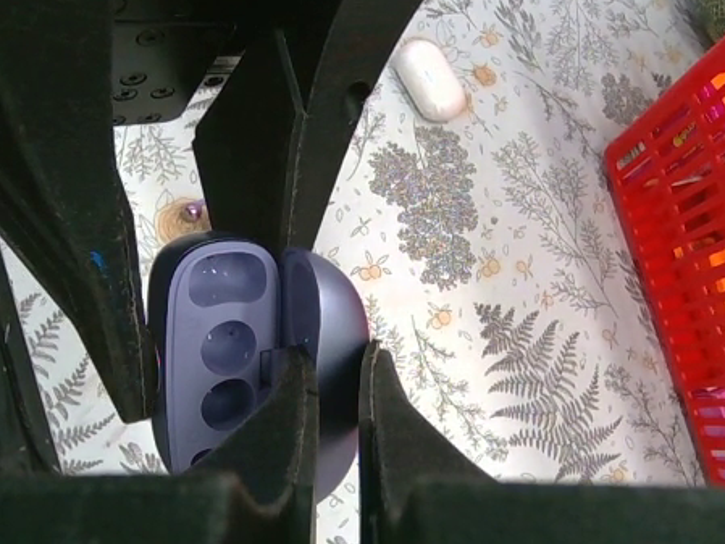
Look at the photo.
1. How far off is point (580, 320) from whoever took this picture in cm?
49.9 cm or so.
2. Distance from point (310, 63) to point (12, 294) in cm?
About 33.2 cm apart.
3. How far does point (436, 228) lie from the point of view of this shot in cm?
The camera is 48.1 cm from point (436, 228).
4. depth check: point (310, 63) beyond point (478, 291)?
nope
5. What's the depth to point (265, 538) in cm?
I'd estimate 4.6 cm.
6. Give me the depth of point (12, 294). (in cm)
About 38.4 cm from the camera.
